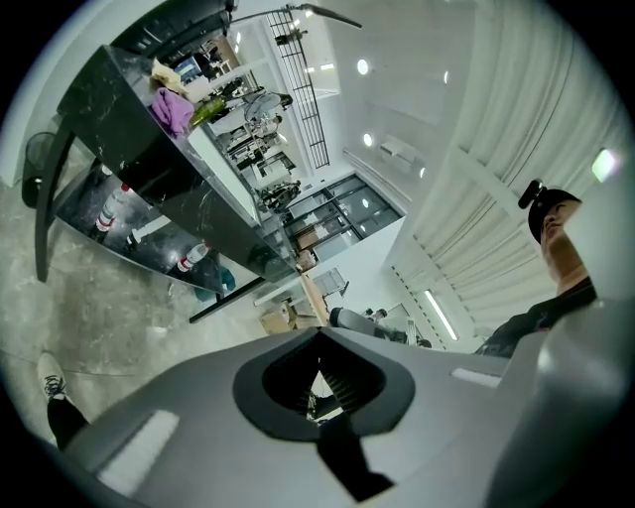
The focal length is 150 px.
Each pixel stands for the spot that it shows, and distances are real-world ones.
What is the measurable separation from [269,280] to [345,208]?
558.9 centimetres

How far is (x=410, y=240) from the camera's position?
2741 millimetres

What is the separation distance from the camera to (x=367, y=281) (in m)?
4.169

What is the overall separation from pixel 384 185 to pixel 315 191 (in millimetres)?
2928

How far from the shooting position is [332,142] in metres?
5.673

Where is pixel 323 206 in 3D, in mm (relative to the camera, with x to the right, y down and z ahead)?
(363, -1962, 5991)

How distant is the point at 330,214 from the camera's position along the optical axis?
5.775m

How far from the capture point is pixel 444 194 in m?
1.516

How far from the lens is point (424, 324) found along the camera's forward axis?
330.4 centimetres

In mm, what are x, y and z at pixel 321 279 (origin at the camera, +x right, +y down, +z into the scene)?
(207, 747, 4473)

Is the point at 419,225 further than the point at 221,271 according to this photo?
Yes

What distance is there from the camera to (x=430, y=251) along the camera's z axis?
239.6 cm

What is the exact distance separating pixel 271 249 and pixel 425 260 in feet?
10.091

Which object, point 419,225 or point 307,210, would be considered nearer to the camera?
point 419,225

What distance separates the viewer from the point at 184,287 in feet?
2.980

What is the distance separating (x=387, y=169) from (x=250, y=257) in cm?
636.1

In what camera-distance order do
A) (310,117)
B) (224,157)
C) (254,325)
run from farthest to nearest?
1. (310,117)
2. (254,325)
3. (224,157)
